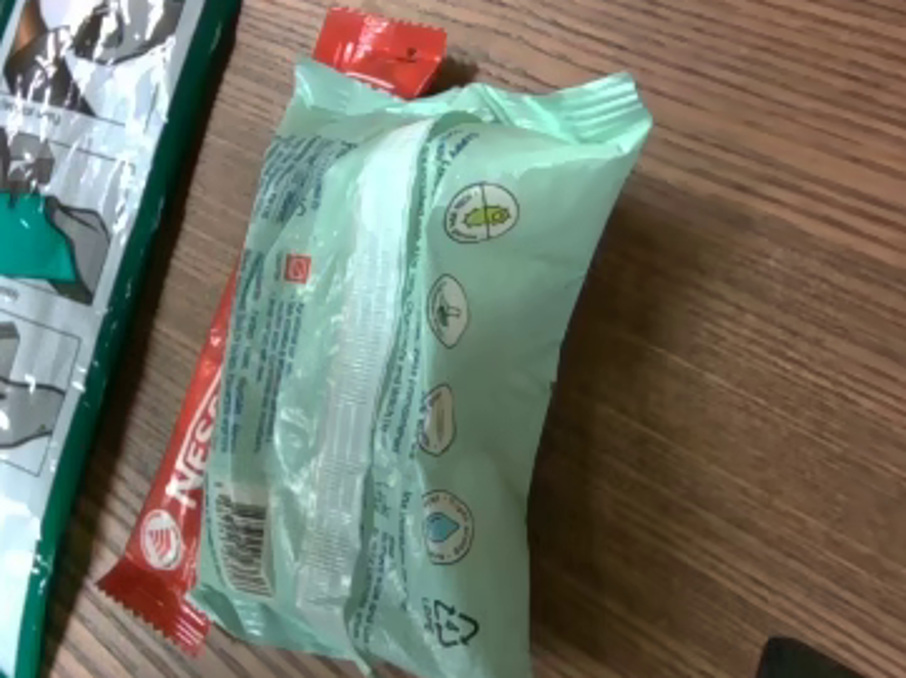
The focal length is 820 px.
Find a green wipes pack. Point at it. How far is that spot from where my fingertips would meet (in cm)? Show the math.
Where the fingertips would meet: at (356, 676), depth ≈ 9.5 cm
Green wipes pack: at (435, 199), depth ≈ 13.5 cm
Ahead = object depth − fingertip depth = 13.5 − 9.5 = 4.0 cm
Right of the fingertips ≈ 1.3 cm
Down from the fingertips ≈ -6.4 cm
Straight-line distance = √(ahead² + right² + down²) = √(4.0² + 1.3² + (-6.4)²) = 7.7 cm
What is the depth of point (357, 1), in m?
0.196
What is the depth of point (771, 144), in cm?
15.5
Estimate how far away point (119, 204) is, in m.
0.210
